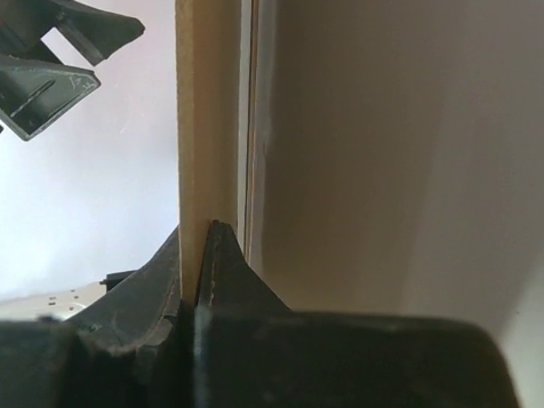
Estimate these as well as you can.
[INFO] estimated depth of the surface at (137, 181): 0.87 m
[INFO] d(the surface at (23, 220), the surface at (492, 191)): 0.86 m
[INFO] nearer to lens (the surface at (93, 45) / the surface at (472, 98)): the surface at (472, 98)
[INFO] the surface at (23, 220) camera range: 0.85 m
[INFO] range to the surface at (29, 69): 0.34 m
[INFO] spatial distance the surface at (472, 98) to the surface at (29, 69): 0.31 m
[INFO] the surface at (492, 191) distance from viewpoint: 0.17 m
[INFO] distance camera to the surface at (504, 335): 0.17 m
